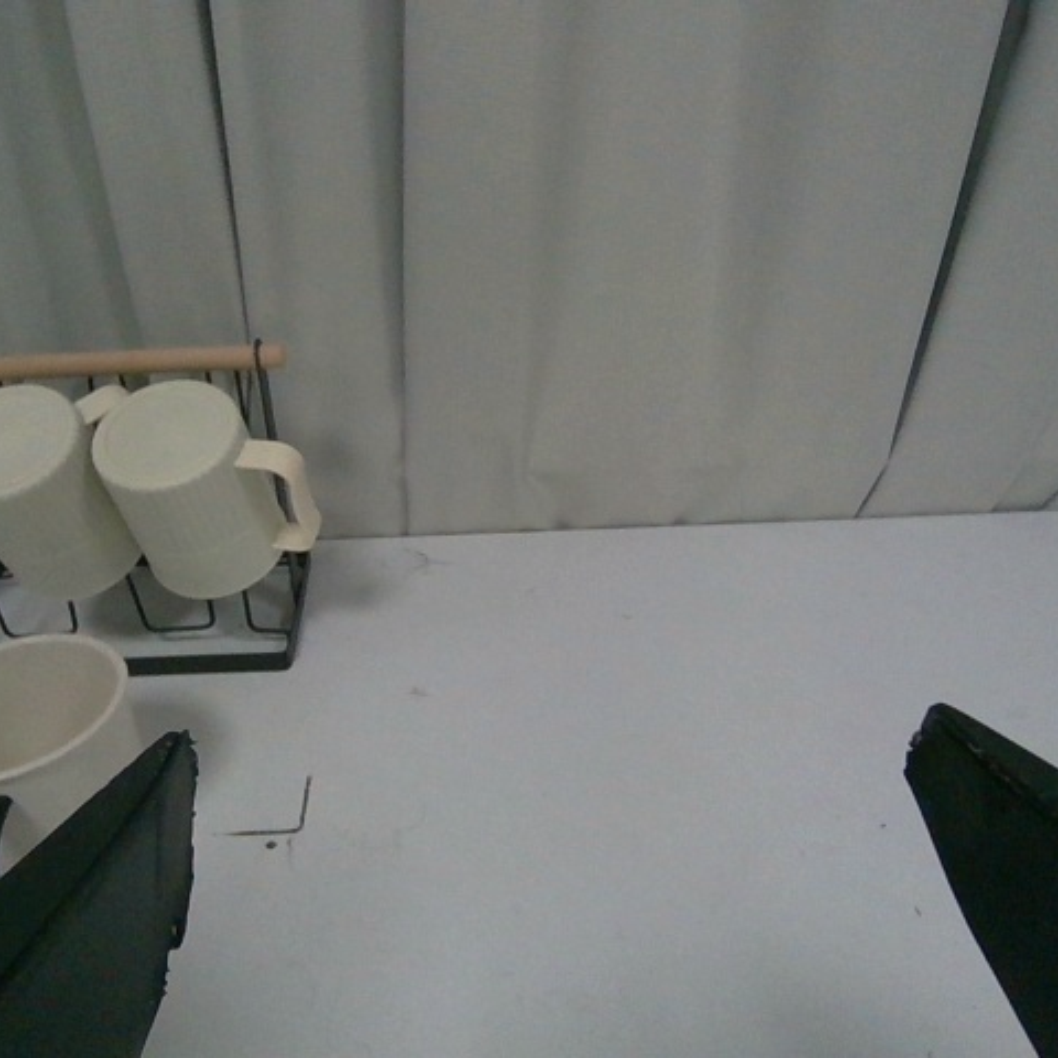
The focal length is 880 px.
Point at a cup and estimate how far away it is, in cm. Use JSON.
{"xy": [177, 461], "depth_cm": 42.5}
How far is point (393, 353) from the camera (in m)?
0.55
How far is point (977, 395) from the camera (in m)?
0.58
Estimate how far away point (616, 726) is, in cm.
47.2
